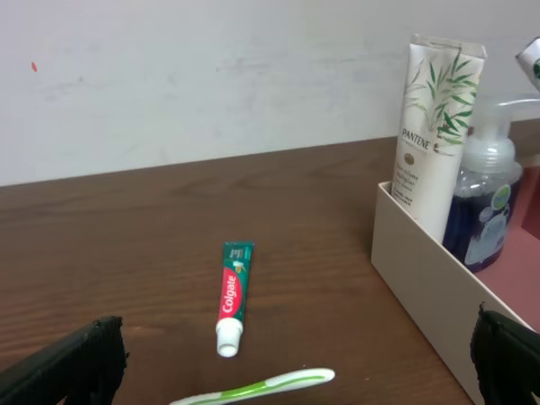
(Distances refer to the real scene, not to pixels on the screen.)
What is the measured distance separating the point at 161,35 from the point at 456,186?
43.3cm

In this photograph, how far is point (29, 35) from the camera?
489mm

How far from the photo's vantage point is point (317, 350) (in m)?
0.286

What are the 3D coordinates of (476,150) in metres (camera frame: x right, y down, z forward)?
(0.172, -0.044, 0.294)

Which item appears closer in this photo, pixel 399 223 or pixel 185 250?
pixel 399 223

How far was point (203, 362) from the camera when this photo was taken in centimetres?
28.5

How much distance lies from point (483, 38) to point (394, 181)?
455 millimetres

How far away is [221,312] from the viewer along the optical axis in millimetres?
301

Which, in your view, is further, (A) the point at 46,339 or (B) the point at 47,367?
(A) the point at 46,339

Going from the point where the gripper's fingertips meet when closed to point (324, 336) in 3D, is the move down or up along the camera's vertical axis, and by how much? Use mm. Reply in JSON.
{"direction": "down", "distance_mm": 76}

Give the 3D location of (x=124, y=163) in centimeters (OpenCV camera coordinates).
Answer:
(-23.2, -6.2, 59.8)

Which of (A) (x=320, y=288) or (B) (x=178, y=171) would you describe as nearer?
(A) (x=320, y=288)

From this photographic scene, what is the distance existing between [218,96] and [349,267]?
34.3 centimetres

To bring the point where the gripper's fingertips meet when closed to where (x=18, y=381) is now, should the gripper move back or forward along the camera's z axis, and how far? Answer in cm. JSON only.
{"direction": "back", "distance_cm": 3.1}

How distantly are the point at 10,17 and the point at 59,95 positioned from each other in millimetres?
102

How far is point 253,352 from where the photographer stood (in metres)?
0.289

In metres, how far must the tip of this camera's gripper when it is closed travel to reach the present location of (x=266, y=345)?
0.214

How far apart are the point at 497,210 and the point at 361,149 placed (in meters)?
0.336

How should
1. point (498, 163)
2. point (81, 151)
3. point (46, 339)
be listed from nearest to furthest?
point (498, 163) < point (46, 339) < point (81, 151)

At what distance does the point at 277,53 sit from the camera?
54.8cm

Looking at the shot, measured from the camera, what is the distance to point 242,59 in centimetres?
54.5

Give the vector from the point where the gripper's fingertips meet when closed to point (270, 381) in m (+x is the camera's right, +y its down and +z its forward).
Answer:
(-0.004, 0.093, 0.163)

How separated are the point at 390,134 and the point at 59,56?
0.529 m

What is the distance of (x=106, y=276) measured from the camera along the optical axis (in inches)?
15.00

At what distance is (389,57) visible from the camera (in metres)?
0.577

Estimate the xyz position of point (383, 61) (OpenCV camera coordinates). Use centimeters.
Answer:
(18.3, -22.8, 57.9)

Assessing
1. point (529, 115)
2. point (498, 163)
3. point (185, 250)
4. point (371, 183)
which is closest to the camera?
point (498, 163)
